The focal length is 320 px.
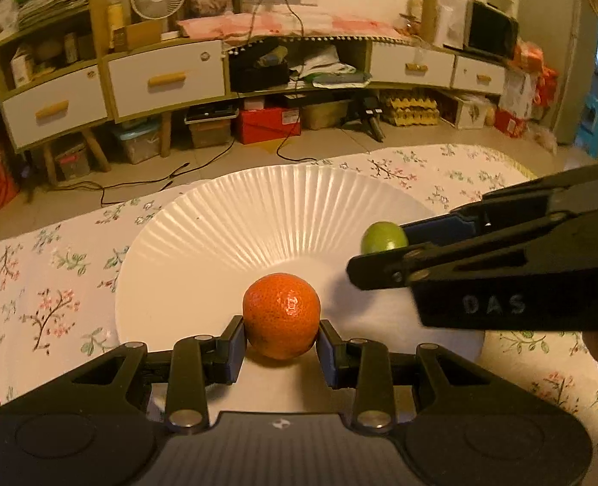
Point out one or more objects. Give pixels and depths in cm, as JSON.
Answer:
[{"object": "orange", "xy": [282, 315], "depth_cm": 13.3}, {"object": "green fruit", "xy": [383, 237], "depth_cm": 16.5}, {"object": "white fluted plate", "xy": [222, 233], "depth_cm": 21.5}, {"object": "floral tablecloth", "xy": [33, 302], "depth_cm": 18.1}]

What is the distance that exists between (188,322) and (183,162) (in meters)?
0.958

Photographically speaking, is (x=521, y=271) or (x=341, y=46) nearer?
(x=521, y=271)

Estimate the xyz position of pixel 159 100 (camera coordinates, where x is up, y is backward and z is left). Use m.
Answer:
(0.457, -0.872, 0.435)

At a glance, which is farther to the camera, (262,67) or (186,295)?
(262,67)

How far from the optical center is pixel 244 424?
5.8cm

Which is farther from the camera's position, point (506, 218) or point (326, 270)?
point (326, 270)

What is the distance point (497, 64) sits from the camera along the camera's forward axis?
1.228 m

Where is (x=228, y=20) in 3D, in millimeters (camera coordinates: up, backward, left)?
(727, -841, 216)

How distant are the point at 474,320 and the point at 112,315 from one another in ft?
0.671

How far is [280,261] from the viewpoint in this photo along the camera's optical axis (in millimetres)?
220

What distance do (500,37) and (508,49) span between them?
10.9 cm

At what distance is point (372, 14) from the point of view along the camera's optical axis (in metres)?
1.151

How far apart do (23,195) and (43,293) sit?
1.106m

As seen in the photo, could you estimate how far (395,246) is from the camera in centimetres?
16.2

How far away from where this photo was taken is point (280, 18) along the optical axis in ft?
2.934

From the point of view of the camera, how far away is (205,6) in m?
0.913

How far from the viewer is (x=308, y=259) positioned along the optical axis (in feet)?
0.732
